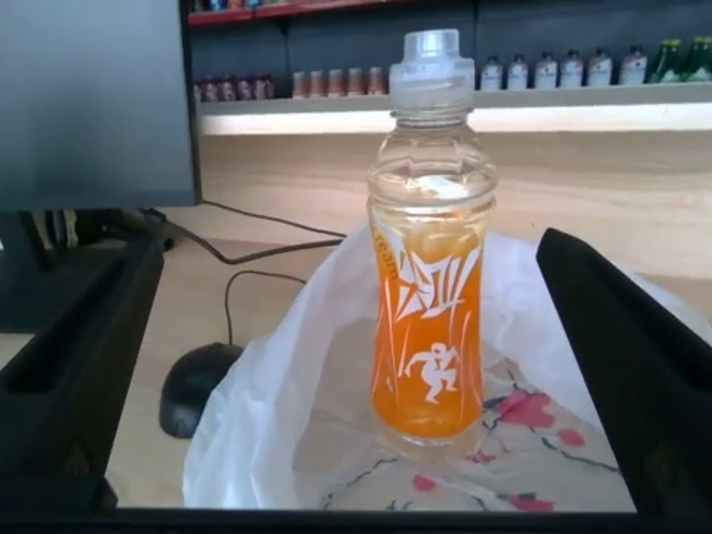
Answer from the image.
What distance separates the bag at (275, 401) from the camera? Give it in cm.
Somewhere near 23.4 cm.
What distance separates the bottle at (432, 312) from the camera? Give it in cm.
Somewhere near 25.3 cm.
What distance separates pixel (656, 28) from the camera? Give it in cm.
Somewhere near 160.5 cm.
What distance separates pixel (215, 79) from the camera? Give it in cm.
Somewhere near 177.5 cm.
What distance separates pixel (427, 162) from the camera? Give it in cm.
Somewhere near 23.0 cm.
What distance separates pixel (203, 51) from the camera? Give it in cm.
Somewhere near 193.0 cm.
